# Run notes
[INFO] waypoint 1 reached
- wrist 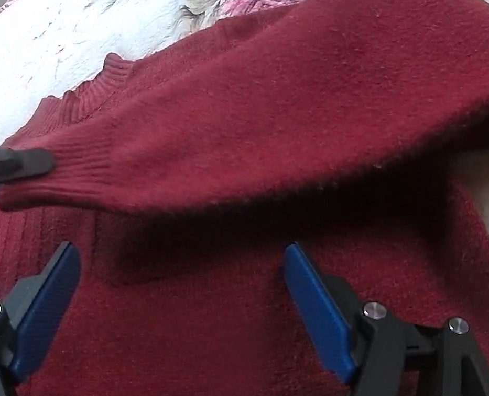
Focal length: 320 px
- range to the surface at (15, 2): 0.784 metres
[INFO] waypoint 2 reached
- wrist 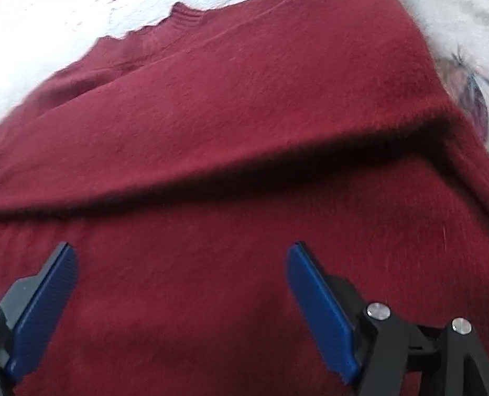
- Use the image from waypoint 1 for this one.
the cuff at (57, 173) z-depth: 0.152 metres
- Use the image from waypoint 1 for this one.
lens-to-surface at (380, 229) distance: 0.121 metres
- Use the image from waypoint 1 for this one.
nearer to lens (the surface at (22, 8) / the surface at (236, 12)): The surface at (236, 12)
